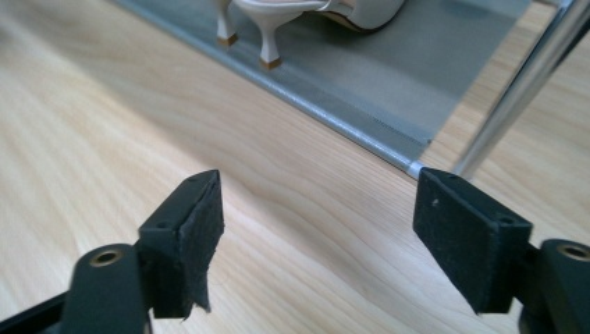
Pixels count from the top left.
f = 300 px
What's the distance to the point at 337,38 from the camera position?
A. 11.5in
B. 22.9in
A
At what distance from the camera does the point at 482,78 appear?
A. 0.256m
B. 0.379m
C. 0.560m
A
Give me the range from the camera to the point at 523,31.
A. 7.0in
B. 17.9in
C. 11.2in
C
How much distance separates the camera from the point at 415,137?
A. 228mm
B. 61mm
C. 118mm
A
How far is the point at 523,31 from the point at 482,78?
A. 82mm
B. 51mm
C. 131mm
A
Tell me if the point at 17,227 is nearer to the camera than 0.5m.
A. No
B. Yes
B
